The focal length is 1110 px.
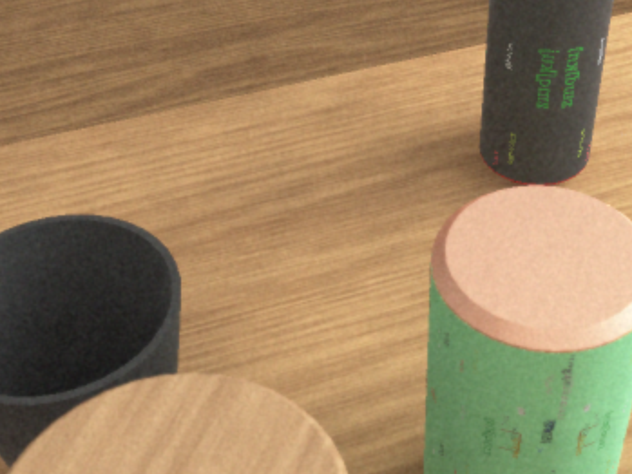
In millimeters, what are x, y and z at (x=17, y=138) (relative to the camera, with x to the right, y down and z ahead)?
(-444, -148, 1669)

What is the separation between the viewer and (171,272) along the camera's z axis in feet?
1.237

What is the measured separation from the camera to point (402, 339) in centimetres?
45.5

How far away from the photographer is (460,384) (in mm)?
325

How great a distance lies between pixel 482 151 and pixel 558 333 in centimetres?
23.8

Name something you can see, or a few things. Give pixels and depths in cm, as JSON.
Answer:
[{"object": "can", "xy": [533, 369], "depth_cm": 30.3}, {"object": "cup", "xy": [51, 322], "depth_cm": 42.0}]

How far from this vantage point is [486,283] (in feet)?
1.015

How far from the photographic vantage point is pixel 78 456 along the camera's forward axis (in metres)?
0.244

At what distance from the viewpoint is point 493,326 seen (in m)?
0.301

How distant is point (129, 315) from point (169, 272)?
48mm

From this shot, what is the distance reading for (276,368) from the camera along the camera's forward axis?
448mm

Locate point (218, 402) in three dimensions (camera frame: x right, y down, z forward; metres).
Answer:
(-0.022, 0.037, 0.252)

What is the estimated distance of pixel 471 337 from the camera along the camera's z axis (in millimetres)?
307
